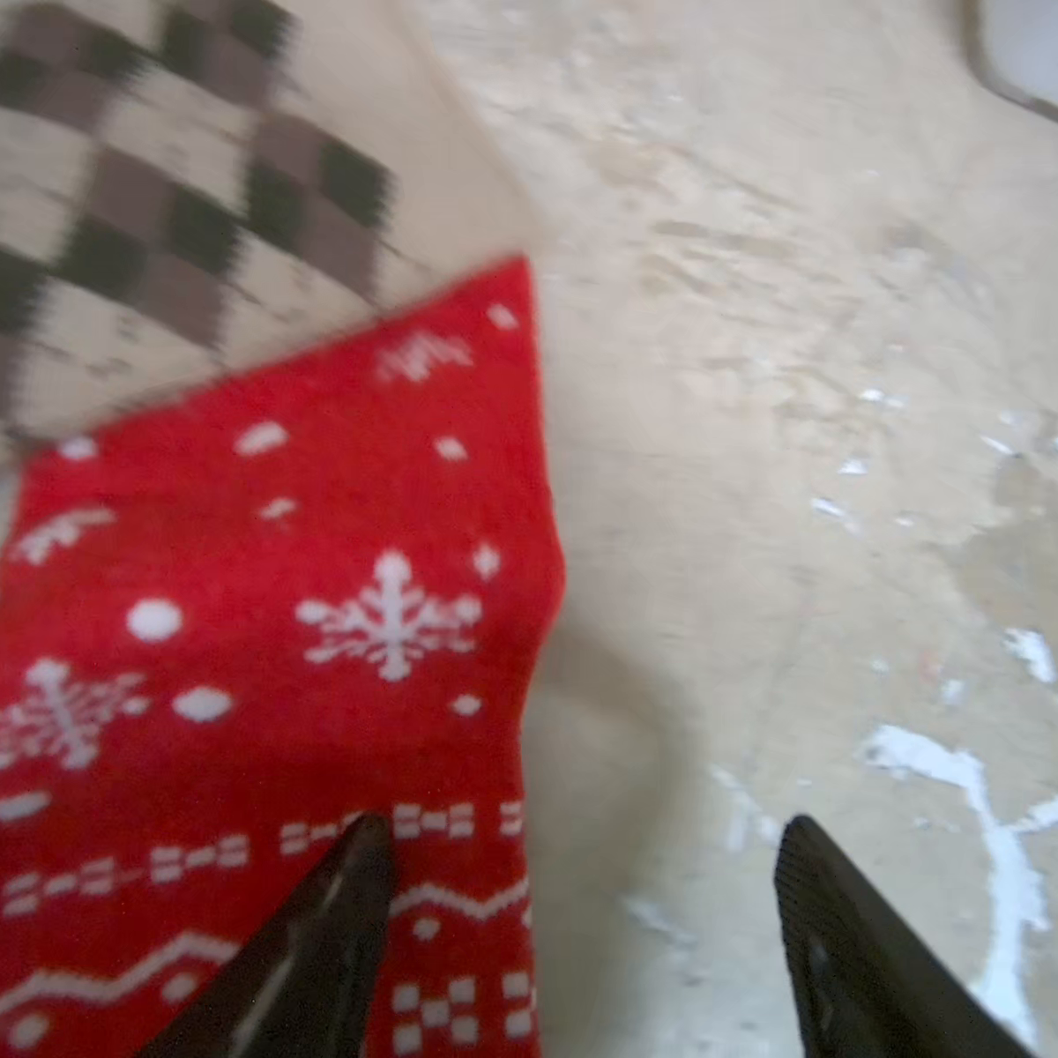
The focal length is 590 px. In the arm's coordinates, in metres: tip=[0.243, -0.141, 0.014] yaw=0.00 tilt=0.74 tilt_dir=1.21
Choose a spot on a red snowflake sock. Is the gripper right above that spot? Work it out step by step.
Red snowflake sock: at (265, 642)
Spot straight below the gripper: (581, 841)
Gap right in the picture ≈ -0.051 m
Gap up in the picture ≈ 0.032 m
Picture right, in the arm's axes = (cos(yaw), sin(yaw)) = (cos(0.00), sin(0.00)) = (1.000, 0.000)
Picture up, in the arm's axes = (-sin(yaw), cos(yaw)) = (0.000, 1.000)
Move = gap right × picture right + gap up × picture up = -0.051 × (1.000, 0.000) + 0.032 × (0.000, 1.000) = (-0.051, 0.032) m
Target = tip + move = (0.243, -0.141) + (-0.051, 0.032) = (0.192, -0.109) m
Distance to move = √((-0.051)² + 0.032²) = 0.060 m
Lined up (within 0.02 m)? 0.060 ≥ 0.02, so no
